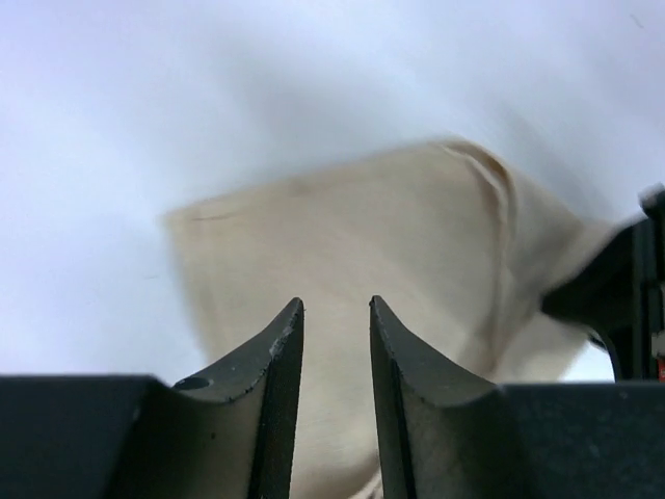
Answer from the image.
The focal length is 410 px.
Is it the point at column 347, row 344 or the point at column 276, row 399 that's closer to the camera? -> The point at column 276, row 399 is the nearer one.
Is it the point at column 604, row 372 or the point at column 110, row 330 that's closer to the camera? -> The point at column 110, row 330 is the nearer one.
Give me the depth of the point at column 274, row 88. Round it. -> Close to 0.24 m.
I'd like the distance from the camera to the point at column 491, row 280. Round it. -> 0.26 m, roughly.
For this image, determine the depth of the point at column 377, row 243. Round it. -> The point at column 377, row 243 sits about 0.25 m away.
